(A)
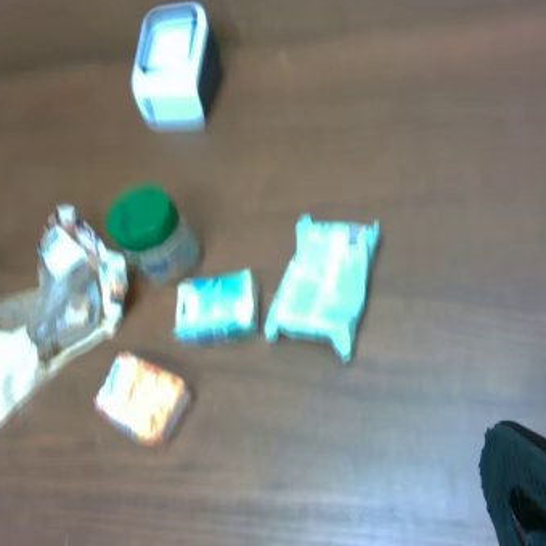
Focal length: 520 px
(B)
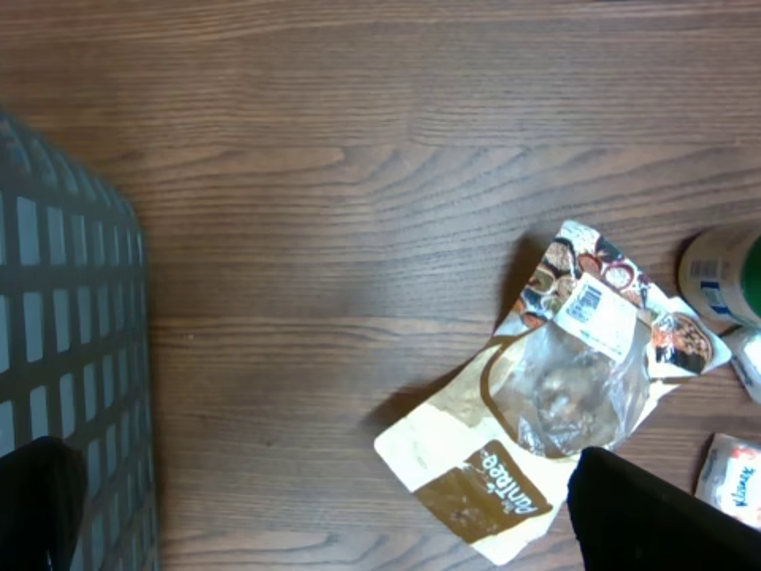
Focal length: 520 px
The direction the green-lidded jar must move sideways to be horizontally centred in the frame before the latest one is right.
